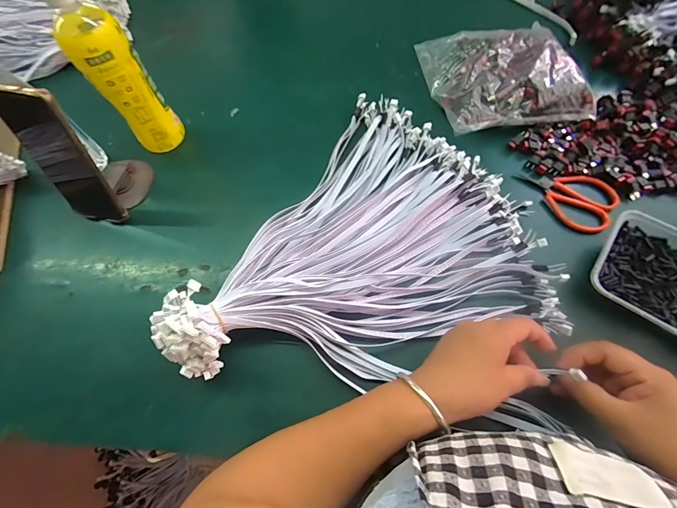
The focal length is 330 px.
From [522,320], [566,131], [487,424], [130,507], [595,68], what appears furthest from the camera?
[130,507]

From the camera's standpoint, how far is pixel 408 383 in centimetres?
27.0

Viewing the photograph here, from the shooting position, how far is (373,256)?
387mm

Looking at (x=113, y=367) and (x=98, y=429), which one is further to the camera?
(x=113, y=367)

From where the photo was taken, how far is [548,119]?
1.429 feet

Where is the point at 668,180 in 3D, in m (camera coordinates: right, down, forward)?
(0.379, -0.085, 0.379)

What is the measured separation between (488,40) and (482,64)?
0.144 ft

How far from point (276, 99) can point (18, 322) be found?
0.455m

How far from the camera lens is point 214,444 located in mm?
339

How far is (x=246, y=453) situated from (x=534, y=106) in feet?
1.629

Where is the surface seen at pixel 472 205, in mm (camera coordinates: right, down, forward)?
(162, -58, 399)

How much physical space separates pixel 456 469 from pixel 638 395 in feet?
0.526

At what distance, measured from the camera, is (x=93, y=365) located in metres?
0.380

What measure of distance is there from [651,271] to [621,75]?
0.292 meters

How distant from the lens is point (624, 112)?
41.1 centimetres

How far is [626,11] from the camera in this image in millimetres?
453

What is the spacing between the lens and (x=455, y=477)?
0.198 m

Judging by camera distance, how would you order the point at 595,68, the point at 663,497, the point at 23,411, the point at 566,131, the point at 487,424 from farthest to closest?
the point at 595,68 → the point at 566,131 → the point at 23,411 → the point at 487,424 → the point at 663,497

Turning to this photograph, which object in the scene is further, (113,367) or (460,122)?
(460,122)

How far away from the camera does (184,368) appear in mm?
321

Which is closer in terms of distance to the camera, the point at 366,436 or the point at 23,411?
the point at 366,436

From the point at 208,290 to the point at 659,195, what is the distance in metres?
0.540

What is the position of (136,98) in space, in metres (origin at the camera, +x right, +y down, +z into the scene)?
(-0.251, -0.194, 0.411)
